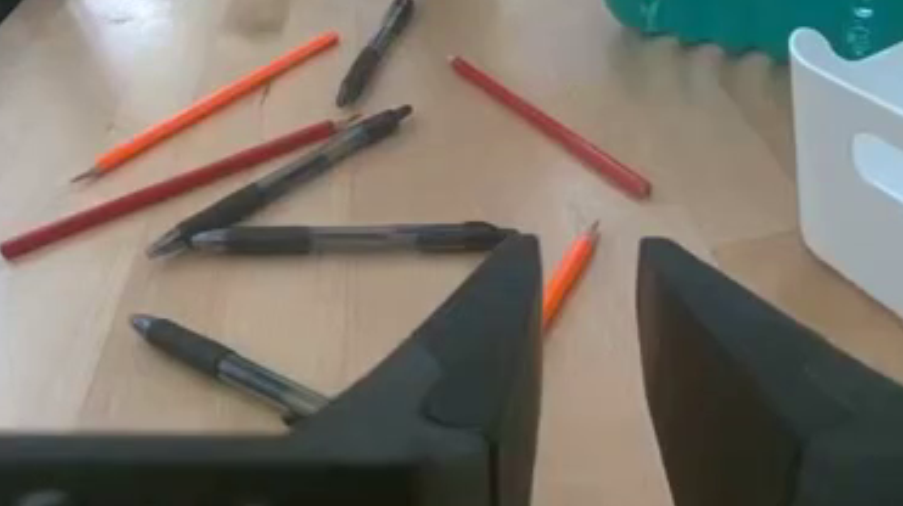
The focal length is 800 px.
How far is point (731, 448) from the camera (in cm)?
7.6
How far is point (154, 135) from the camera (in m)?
0.42
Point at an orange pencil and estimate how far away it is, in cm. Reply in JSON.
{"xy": [239, 88], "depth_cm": 45.3}
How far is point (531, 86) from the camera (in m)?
0.42
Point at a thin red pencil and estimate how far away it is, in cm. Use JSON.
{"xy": [617, 173], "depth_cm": 34.3}
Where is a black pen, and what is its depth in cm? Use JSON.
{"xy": [368, 130], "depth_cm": 39.2}
